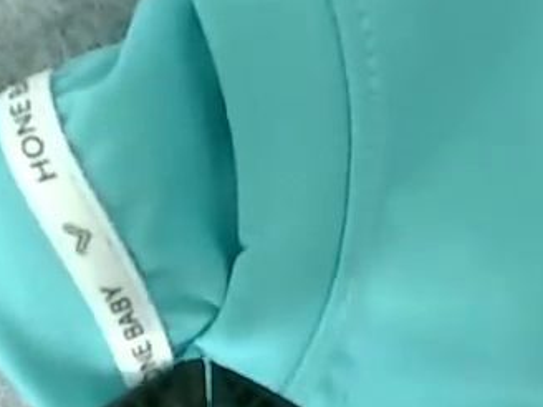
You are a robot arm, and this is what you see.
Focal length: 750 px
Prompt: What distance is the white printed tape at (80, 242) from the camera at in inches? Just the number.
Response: 4.7

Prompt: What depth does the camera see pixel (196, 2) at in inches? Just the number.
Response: 5.0

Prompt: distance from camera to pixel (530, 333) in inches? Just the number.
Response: 5.6

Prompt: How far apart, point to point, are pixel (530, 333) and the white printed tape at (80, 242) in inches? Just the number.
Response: 3.3

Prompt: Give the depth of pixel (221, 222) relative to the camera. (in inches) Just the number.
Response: 5.2

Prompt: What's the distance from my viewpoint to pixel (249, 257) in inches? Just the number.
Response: 5.2

